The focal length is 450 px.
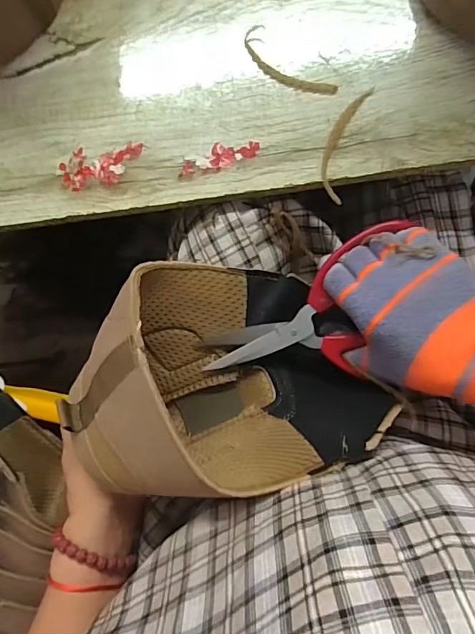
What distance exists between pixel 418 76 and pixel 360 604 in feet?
1.168

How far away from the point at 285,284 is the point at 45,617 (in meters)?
0.293

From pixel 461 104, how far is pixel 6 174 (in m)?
0.374

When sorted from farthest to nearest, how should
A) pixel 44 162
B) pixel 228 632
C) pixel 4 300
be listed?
1. pixel 4 300
2. pixel 44 162
3. pixel 228 632

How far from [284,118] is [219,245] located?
113 mm

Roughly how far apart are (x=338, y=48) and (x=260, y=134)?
0.090m

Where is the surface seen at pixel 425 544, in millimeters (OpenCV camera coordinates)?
(77, 94, 185)

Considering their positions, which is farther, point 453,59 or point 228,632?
point 453,59

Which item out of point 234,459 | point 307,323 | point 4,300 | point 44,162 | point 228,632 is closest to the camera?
point 228,632

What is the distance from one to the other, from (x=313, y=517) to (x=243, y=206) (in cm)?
24.7

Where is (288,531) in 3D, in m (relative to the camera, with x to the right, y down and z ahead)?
(0.025, 0.103, 0.216)

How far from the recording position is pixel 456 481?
0.224 metres

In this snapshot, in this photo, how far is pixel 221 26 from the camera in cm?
36.8

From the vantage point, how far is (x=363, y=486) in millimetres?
233

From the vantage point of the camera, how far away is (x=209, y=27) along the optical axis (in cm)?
36.9

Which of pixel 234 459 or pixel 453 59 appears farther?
pixel 453 59

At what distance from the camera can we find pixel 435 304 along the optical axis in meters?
0.287

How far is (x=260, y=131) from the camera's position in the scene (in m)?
0.360

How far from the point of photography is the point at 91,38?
38.3cm

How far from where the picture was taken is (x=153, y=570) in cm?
25.3

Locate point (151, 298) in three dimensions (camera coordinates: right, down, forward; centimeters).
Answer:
(-6.5, -1.4, 33.7)

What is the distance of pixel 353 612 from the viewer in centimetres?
16.0

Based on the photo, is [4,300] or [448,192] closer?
[448,192]
